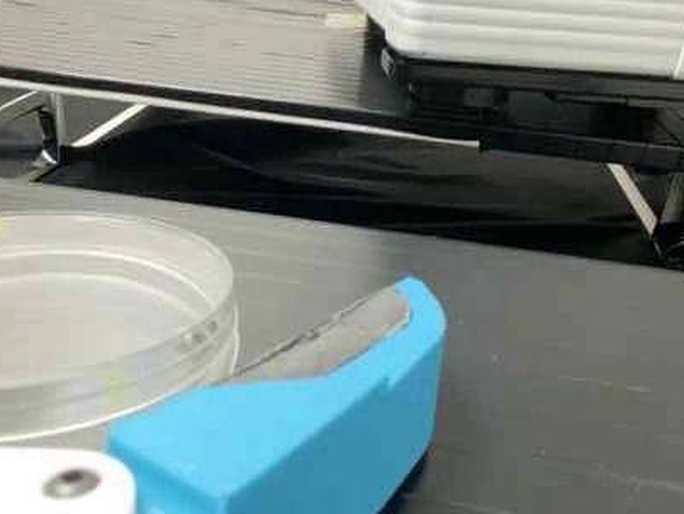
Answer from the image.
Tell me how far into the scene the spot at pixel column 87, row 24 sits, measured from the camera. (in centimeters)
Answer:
Around 61.7 cm
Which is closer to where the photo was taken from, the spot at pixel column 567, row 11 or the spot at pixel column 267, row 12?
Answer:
The spot at pixel column 567, row 11
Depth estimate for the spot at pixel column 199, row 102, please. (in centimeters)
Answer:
Around 43.9 cm
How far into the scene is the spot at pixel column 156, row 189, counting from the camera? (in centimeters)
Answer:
Around 79.1 cm
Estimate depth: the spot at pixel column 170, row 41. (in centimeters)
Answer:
Around 57.7 cm
